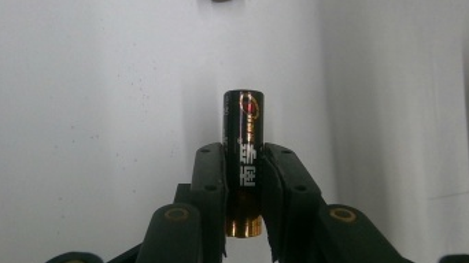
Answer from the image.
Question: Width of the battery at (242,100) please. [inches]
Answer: 0.4 inches

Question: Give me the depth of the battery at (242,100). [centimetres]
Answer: 9.0 centimetres

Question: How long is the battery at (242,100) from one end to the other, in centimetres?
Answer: 4.6 centimetres

